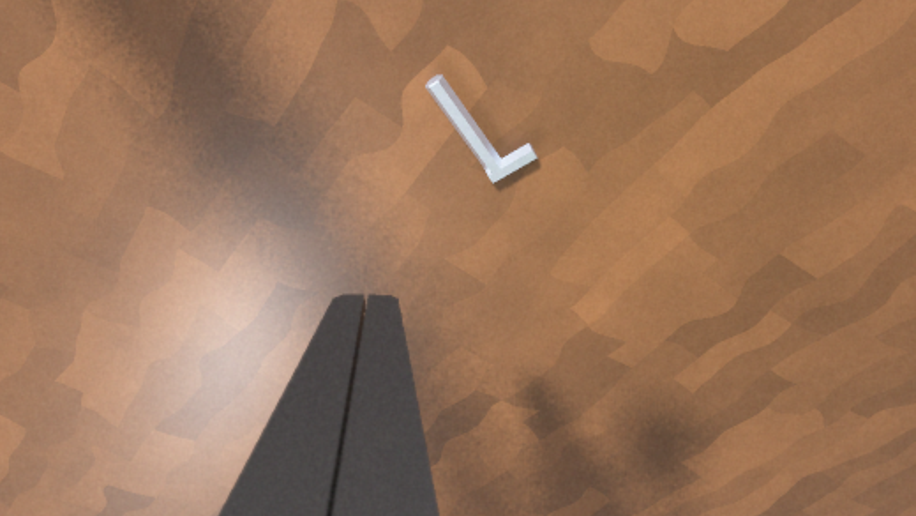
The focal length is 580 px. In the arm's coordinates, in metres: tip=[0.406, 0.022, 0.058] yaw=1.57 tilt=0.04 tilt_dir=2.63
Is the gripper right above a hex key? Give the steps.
Hex key: at (475, 135)
Spot straight below the gripper: (391, 81)
Gap right in the picture ≈ 0.036 m
Gap up in the picture ≈ -0.022 m
Picture right, in the arm's axes = (cos(yaw), sin(yaw)) = (cos(1.57), sin(1.57)) = (0.001, 1.000)
Picture up, in the arm's axes = (-sin(yaw), cos(yaw)) = (-1.000, 0.001)
Move = gap right × picture right + gap up × picture up = 0.036 × (0.001, 1.000) + (-0.022) × (-1.000, 0.001) = (0.022, 0.036) m
Target = tip + move = (0.406, 0.022) + (0.022, 0.036) = (0.428, 0.058) m
Length of the move = √(0.022² + 0.036²) = 0.042 m
Lined up (within 0.02 m)? 0.042 ≥ 0.02, so no
